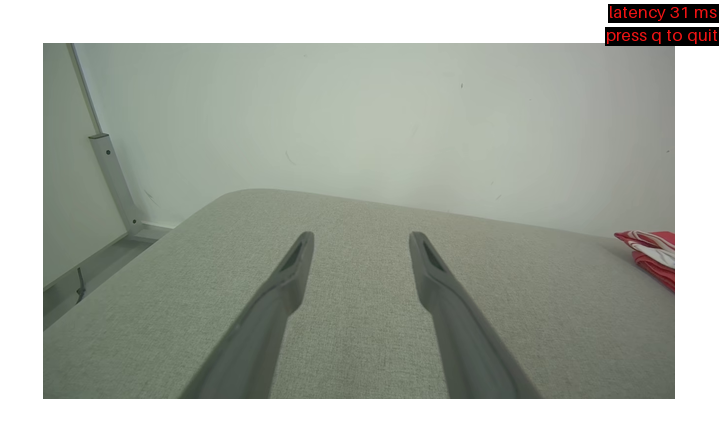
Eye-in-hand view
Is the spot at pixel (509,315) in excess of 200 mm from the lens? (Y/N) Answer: Y
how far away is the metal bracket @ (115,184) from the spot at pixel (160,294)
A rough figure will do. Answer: around 613 mm
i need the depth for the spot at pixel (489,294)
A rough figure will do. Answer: around 274 mm
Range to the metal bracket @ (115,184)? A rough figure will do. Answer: around 630 mm
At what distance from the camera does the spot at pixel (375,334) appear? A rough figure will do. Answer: around 222 mm
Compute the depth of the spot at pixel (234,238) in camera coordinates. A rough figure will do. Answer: around 334 mm
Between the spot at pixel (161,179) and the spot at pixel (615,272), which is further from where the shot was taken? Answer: the spot at pixel (161,179)
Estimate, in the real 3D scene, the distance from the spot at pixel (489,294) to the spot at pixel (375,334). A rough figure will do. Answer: around 148 mm
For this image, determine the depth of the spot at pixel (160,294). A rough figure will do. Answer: around 247 mm
